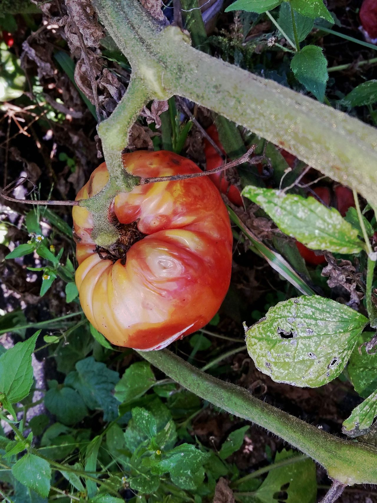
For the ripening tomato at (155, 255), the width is 9.3cm.
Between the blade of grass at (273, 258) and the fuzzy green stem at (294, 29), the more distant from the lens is the blade of grass.
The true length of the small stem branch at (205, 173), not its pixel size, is 5.2cm.
